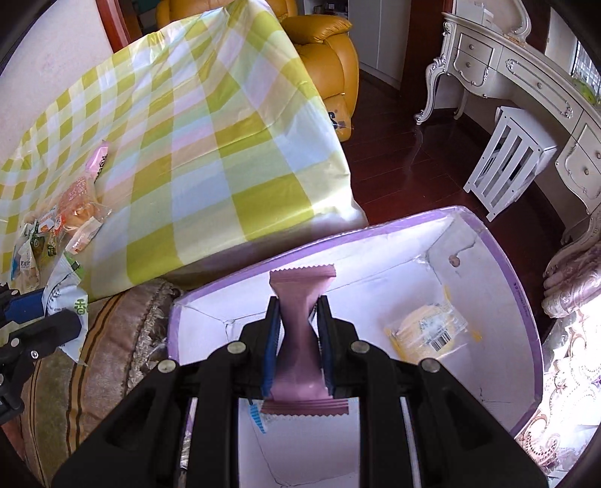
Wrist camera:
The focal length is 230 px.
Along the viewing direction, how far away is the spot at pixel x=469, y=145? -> approximately 109.2 centimetres
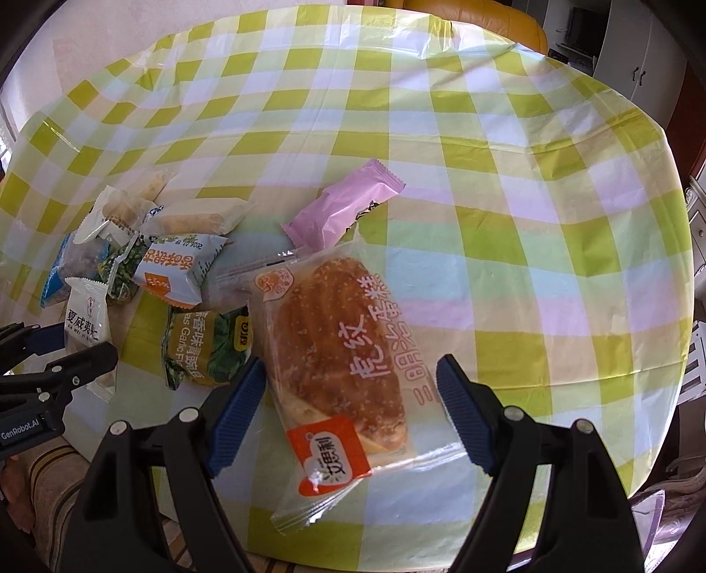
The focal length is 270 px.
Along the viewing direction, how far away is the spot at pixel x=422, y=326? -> approximately 15.2 centimetres
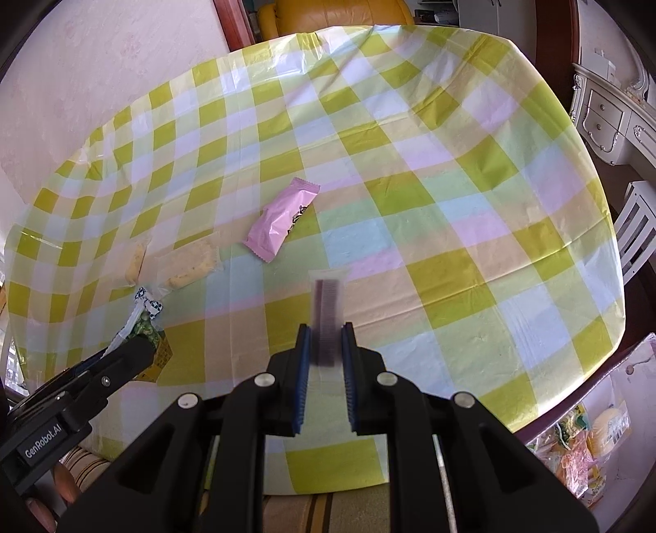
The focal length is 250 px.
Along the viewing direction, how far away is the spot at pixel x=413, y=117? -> approximately 28.0 centimetres
